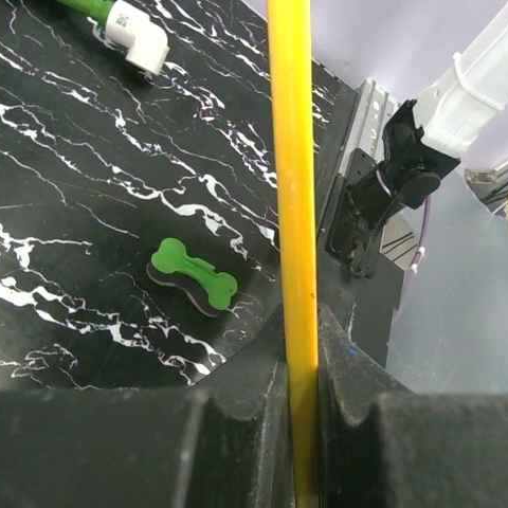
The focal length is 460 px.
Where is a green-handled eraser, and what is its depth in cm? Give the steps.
Location: (170, 259)
Opposite edges: (158, 249), (231, 296)
Apparent size = sqrt((231 - 158)^2 + (296 - 249)^2) = 87 px
Actual size ≈ 7.5 cm
Distance = focal length * actual size / apparent size = 460 * 7.5 / 87 = 39.7 cm
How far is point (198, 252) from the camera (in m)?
0.414
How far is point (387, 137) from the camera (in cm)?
51.1
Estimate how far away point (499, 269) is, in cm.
74.9
